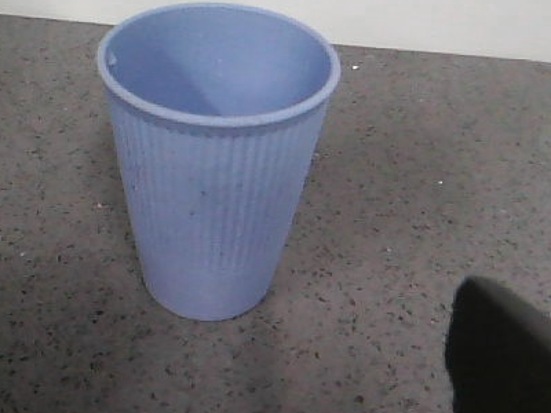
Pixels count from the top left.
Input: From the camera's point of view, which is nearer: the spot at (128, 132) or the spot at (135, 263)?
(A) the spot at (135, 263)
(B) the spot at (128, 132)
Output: (B) the spot at (128, 132)
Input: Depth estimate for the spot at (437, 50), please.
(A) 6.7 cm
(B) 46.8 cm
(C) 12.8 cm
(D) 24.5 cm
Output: (B) 46.8 cm
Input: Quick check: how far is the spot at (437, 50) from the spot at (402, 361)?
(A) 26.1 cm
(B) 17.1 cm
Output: (A) 26.1 cm
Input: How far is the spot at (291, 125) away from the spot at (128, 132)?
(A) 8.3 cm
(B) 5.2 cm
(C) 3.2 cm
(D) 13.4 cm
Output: (B) 5.2 cm
